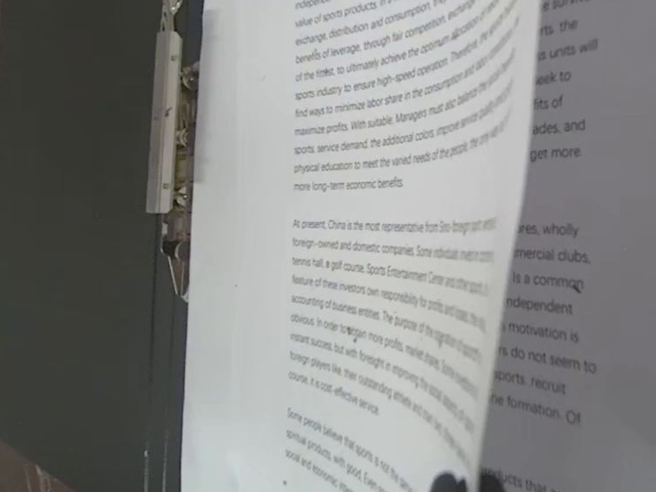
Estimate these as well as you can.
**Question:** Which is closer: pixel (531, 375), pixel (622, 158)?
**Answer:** Pixel (622, 158) is closer to the camera.

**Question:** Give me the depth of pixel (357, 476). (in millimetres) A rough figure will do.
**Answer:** About 208 millimeters from the camera.

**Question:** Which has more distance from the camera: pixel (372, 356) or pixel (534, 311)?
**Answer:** Pixel (372, 356) is the farther one.

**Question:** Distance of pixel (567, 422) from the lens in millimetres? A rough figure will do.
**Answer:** Looks like 148 millimeters.

